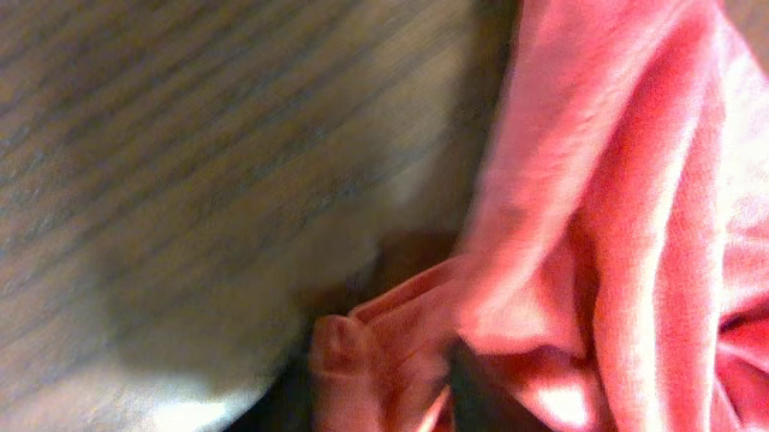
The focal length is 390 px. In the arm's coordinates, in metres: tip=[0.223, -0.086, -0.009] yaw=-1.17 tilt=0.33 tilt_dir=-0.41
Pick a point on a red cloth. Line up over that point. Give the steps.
Red cloth: at (598, 292)
Spot straight below the gripper: (380, 357)
Gap right in the image ~ 0.052 m
Gap up in the image ~ 0.016 m
Image right, in the arm's axes = (cos(yaw), sin(yaw)) = (cos(-1.17), sin(-1.17)) = (0.390, -0.921)
Image up, in the arm's axes = (-sin(yaw), cos(yaw)) = (0.921, 0.390)
Move = gap right * image right + gap up * image up = 0.052 * (0.390, -0.921) + 0.016 * (0.921, 0.390) = (0.035, -0.042) m
Target = tip + move = (0.223, -0.086) + (0.035, -0.042) = (0.258, -0.128) m
Distance to move = sqrt(0.035**2 + (-0.042)**2) = 0.055 m
Already lined up (within 0.02 m)? 0.055 >= 0.02, so no
